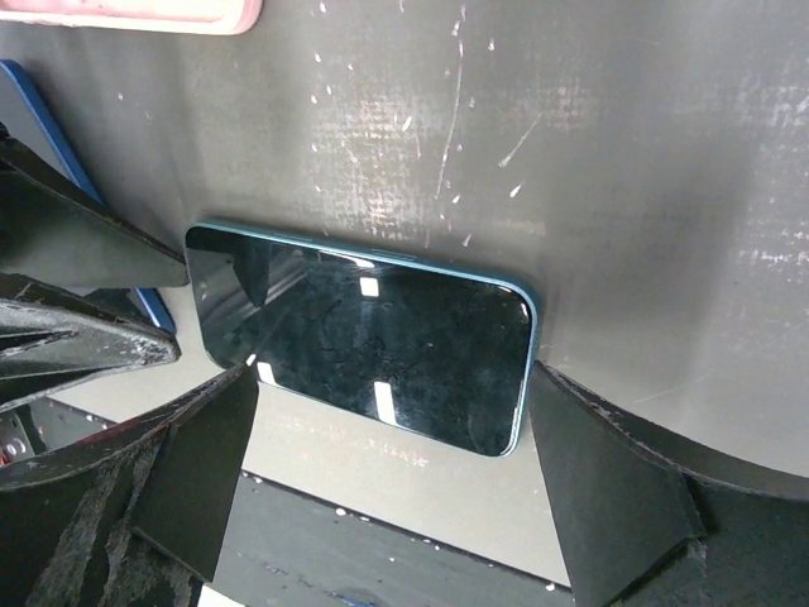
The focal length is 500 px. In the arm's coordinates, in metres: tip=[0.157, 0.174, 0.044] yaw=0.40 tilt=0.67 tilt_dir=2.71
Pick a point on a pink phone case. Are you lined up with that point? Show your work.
Pink phone case: at (220, 18)
Spot straight below the gripper: (431, 338)
Error right in the picture ≈ -0.083 m
Error up in the picture ≈ 0.101 m
Picture right, in the arm's axes = (cos(yaw), sin(yaw)) = (cos(0.40), sin(0.40)) = (0.921, 0.389)
Picture up, in the arm's axes = (-sin(yaw), cos(yaw)) = (-0.389, 0.921)
Move = error right · picture right + error up · picture up = -0.083 · (0.921, 0.389) + 0.101 · (-0.389, 0.921) = (-0.116, 0.061) m
Target = tip + move = (0.157, 0.174) + (-0.116, 0.061) = (0.041, 0.235) m
Distance to move = √((-0.116)² + 0.061²) = 0.131 m
Lined up (within 0.02 m)? 0.131 ≥ 0.02, so no
